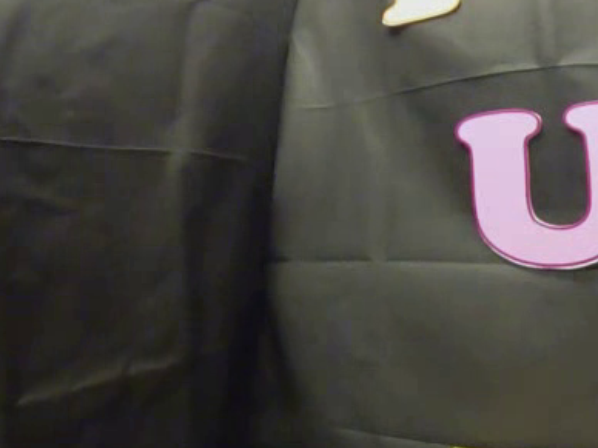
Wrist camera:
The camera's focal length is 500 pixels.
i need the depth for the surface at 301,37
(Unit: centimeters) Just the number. 120.1
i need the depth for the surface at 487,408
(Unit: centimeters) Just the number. 73.2
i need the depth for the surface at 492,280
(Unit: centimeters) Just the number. 75.9
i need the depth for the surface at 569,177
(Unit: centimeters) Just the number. 69.2
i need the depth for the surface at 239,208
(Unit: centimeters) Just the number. 102.2
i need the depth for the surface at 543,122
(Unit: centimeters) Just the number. 73.4
